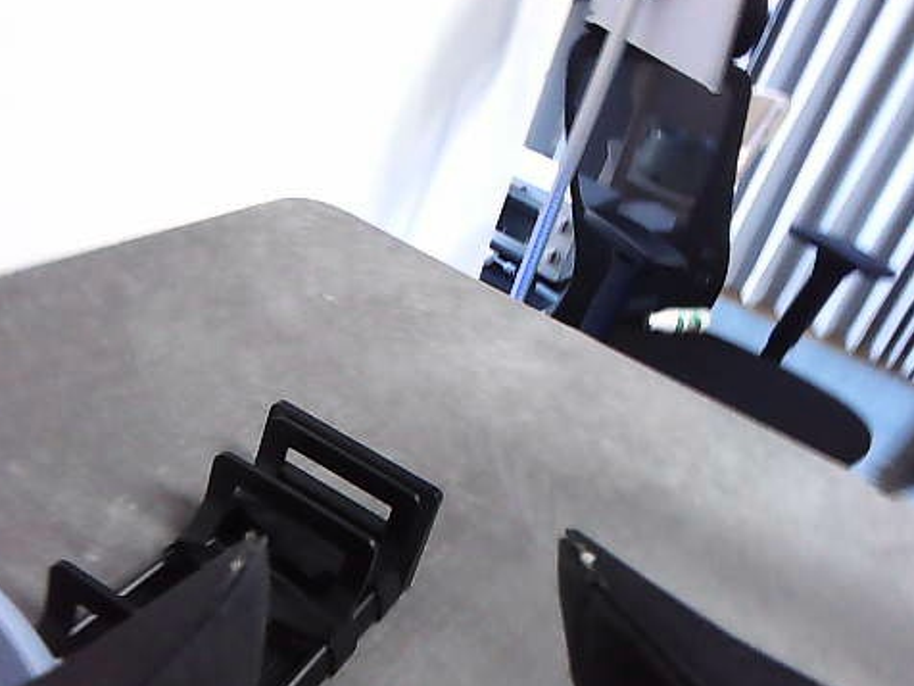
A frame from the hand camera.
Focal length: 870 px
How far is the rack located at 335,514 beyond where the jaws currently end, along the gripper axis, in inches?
13.3 in
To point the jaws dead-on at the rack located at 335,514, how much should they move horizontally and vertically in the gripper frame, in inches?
left 1.8 in and down 6.9 in
